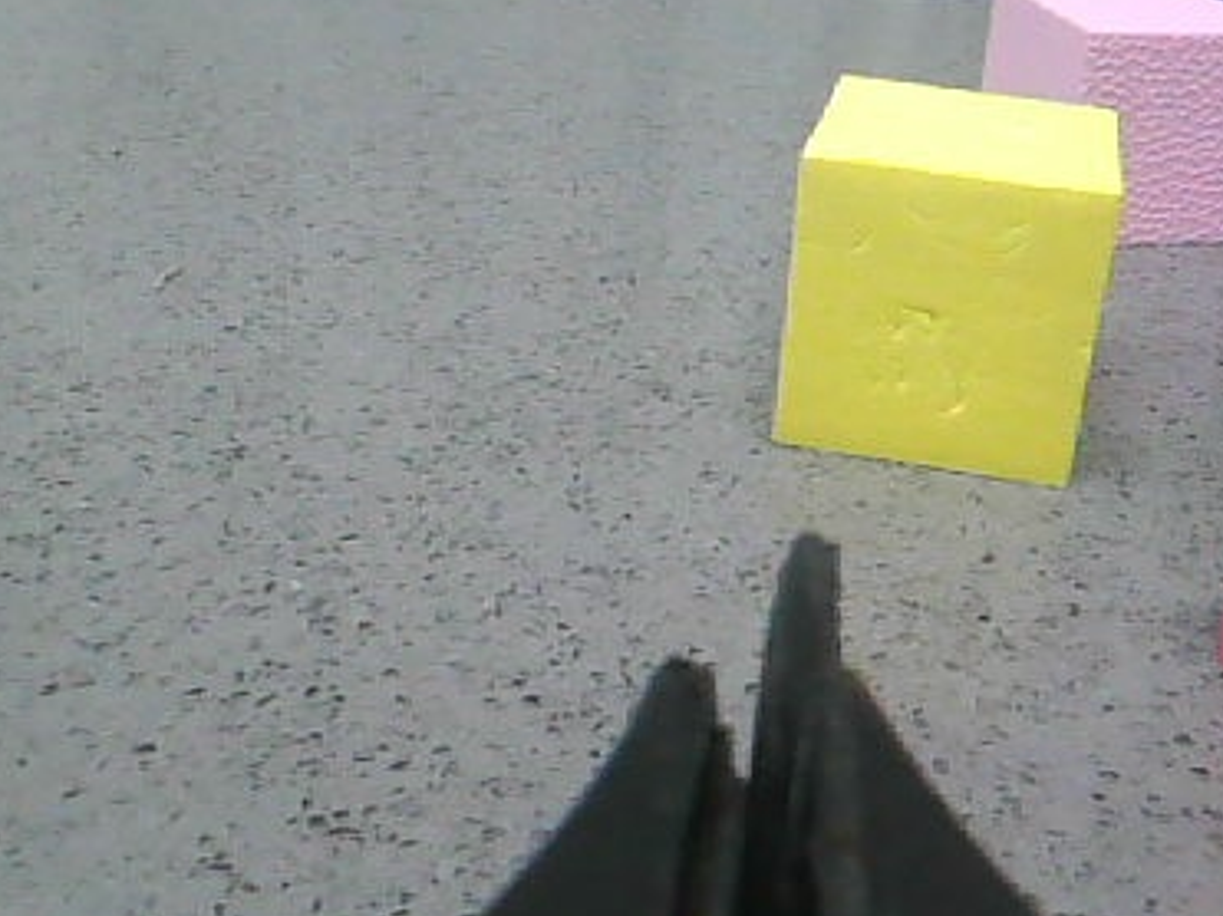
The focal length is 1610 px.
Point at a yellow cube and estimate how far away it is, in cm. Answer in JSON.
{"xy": [957, 215], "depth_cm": 30.1}
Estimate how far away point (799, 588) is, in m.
0.13
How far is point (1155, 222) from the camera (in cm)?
45.3
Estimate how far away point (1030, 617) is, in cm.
27.9
